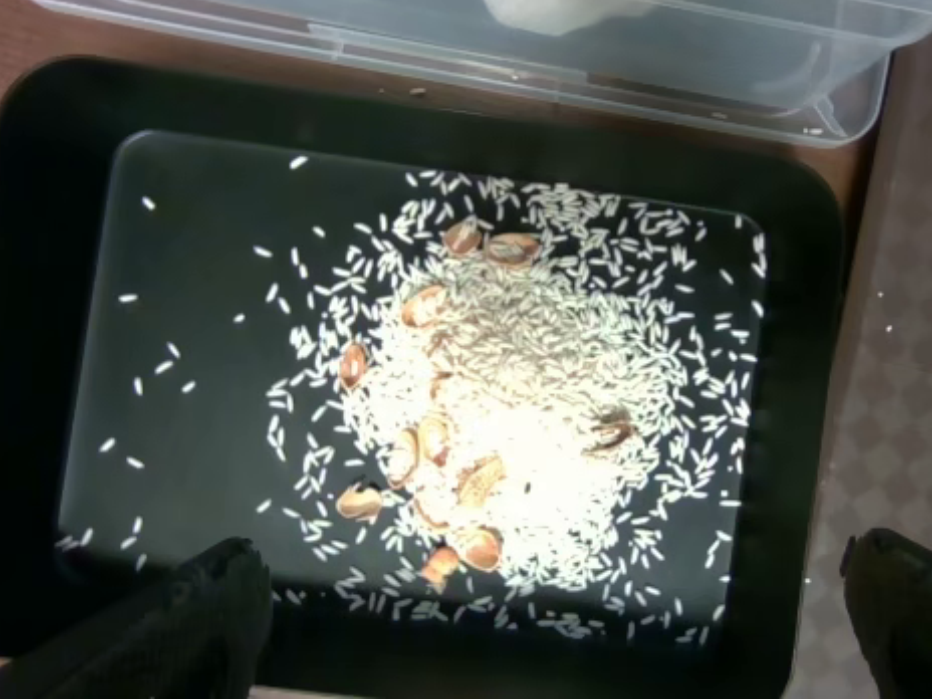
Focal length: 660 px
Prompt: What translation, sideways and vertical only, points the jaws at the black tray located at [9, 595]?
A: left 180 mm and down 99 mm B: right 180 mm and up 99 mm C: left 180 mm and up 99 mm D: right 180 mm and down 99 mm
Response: A

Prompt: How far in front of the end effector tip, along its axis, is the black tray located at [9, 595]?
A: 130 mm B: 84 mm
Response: B

